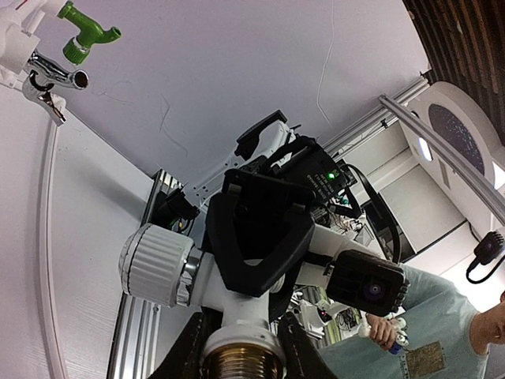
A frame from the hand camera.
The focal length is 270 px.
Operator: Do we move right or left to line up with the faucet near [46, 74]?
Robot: Left
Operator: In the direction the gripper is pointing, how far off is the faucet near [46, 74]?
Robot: About 15.2 centimetres
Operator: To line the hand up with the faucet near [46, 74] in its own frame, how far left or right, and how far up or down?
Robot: Left 18.7 centimetres and up 9.8 centimetres
